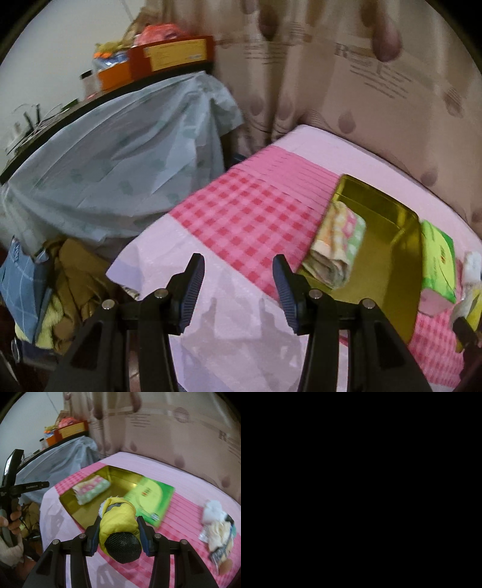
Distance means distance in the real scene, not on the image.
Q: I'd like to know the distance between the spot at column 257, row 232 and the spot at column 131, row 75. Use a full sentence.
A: From the spot at column 257, row 232 to the spot at column 131, row 75 it is 66.0 cm.
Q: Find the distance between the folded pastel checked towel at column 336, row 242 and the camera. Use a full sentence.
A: Looking through the camera, the folded pastel checked towel at column 336, row 242 is about 18.3 cm away.
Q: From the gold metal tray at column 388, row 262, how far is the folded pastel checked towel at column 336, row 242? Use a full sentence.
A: The straight-line distance between the gold metal tray at column 388, row 262 and the folded pastel checked towel at column 336, row 242 is 14.1 cm.
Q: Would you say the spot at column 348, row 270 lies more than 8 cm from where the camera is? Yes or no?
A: Yes
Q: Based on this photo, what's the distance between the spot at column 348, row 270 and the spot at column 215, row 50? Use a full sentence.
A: Between the spot at column 348, row 270 and the spot at column 215, row 50, the distance is 83.8 cm.
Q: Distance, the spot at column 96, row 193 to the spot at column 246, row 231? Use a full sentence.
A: As the crow flies, the spot at column 96, row 193 to the spot at column 246, row 231 is 55.9 cm.
